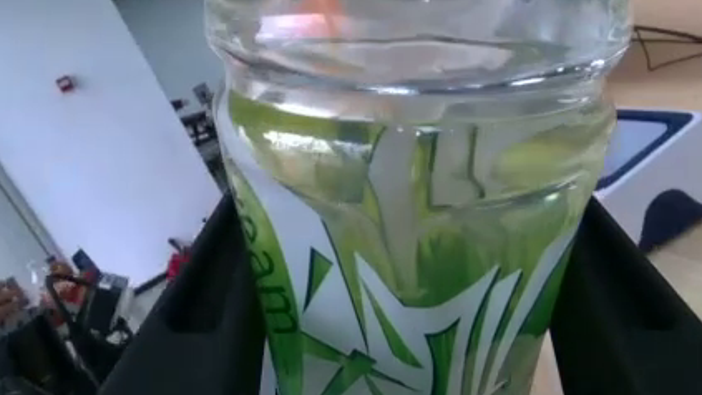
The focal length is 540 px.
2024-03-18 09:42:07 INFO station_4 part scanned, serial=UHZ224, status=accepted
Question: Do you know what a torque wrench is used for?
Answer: A torque wrench is used to tighten a bolt or nut to a specific torque.

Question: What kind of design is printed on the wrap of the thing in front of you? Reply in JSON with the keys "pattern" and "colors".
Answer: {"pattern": "jagged, angular shapes", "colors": ["green", "white"]}

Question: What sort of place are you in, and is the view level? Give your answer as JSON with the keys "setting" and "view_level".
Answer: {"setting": "indoor room", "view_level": false}

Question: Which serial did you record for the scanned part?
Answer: The serial recorded was UHZ224.

Question: In terms of depth, which comes first from the camera: the point seen at (672, 163) or the btl seen at (414, 223)?
Answer: The btl

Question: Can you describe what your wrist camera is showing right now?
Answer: A clear container with a green and white wrap fills the middle of my view, with black gripper fingers on either side of it. Behind it is a tilted view of a room with a pale wall, some clutter at the lower left, and a light tan surface on the right.

Question: I want to know how far pixel (664, 211) is from the camera. Give it in millimeters.
Answer: ~356 millimetres

